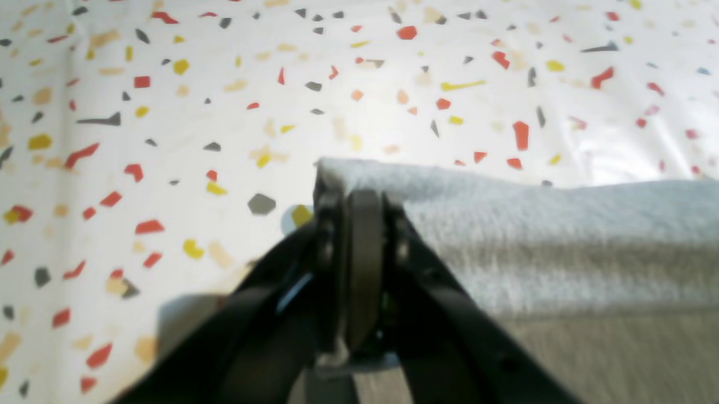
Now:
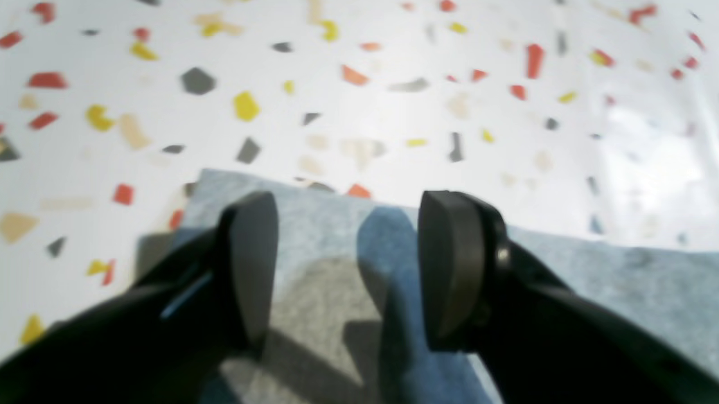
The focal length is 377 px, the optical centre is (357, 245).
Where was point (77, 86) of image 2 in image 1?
[172, 226]
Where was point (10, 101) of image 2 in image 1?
[124, 249]
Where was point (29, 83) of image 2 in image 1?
[136, 231]
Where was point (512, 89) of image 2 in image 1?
[509, 162]
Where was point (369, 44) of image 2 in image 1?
[389, 147]
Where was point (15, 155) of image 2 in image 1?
[137, 291]
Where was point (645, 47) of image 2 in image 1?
[610, 105]
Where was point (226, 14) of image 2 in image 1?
[272, 146]
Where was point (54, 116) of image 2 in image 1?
[160, 254]
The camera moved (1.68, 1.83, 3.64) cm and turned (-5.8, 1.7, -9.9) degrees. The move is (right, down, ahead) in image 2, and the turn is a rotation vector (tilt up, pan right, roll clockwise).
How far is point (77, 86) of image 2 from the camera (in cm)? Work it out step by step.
In image 1: (172, 226)
Lens distortion: small
Without the rotation = (172, 226) rotated by (5.8, -1.7, 9.9) degrees = (165, 153)
Parallax in x = 165 - 77 = 88 px
Pixels from centre = 165 - 357 = -192 px
Depth = (focal length · move right - pixels from centre · move ahead) / parallax = (377 · 1.68 - (-192) · 3.64) / 88 = (633.36 - (-698.88)) / 88 = 1332.24 / 88 = 15.1 cm
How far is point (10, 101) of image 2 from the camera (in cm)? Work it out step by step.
In image 1: (124, 249)
Lens distortion: too large to triangulate
Depth ≈ 14.4 cm
